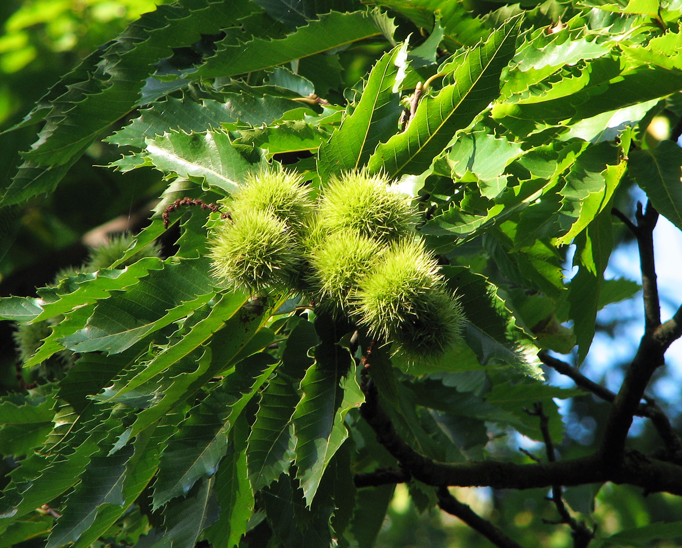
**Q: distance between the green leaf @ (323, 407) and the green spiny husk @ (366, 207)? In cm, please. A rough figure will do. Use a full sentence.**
A string stretched from the green leaf @ (323, 407) to the green spiny husk @ (366, 207) would measure 13 cm.

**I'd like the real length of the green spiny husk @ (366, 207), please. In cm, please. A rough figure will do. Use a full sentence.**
The longest measurement of the green spiny husk @ (366, 207) is around 6 cm.

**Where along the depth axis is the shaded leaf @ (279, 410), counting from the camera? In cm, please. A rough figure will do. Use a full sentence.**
The distance between the lens and the shaded leaf @ (279, 410) is 60 cm.

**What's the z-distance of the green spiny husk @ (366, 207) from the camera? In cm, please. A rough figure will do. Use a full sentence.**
Relative to the camera, the green spiny husk @ (366, 207) sits at a depth of 59 cm.

